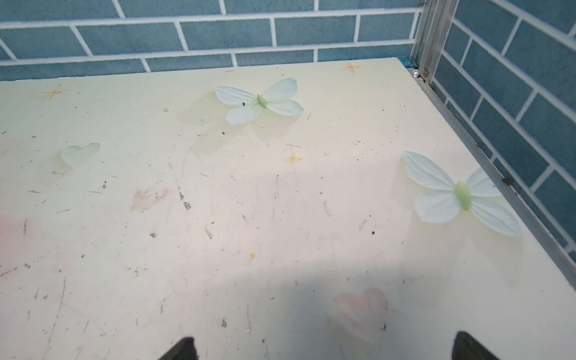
I want to know how far the spot at pixel column 346, row 74 is from the camera.
Answer: 0.359 m
Distance from camera: which is greater, the spot at pixel column 26, row 86 or the spot at pixel column 528, row 279?
Answer: the spot at pixel column 26, row 86
What's the spatial distance between the spot at pixel column 562, row 66 and the spot at pixel column 528, row 279?
Answer: 0.190 m
At what distance from the camera does the spot at pixel column 522, row 179 appear?
Answer: 0.261 m
Of the spot at pixel column 260, row 82 and the spot at pixel column 562, row 66, which lies nearer to the camera?
Answer: the spot at pixel column 562, row 66
From this vantage point, how far off is the spot at pixel column 307, row 107?
Answer: 0.317 m
